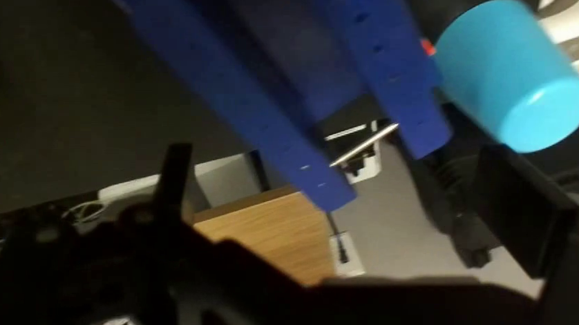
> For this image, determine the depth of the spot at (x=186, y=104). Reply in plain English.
I'd estimate 0.341m.
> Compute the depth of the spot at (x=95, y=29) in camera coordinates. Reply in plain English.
The depth is 0.286m.
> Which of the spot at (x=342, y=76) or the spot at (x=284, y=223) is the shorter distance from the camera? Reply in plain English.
Should be the spot at (x=342, y=76).
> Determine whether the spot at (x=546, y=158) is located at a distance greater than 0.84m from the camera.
yes
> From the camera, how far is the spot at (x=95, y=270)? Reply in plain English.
Roughly 0.108m.
